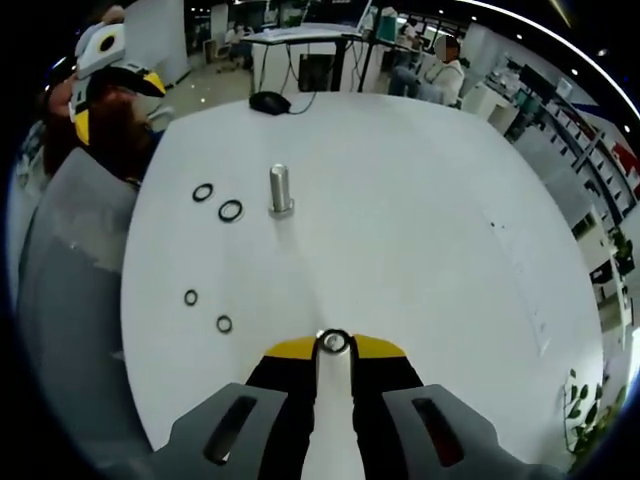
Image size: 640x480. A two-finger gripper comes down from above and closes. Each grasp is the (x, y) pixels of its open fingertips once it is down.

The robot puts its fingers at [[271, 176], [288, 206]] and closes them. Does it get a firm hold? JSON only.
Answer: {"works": true}

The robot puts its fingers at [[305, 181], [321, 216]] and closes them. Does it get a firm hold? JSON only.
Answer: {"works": false, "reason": "misses"}

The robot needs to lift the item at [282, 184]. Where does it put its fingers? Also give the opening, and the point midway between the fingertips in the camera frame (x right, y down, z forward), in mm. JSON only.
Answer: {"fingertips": [[252, 196], [308, 187]], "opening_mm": 63, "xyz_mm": [-52, -58, 225]}

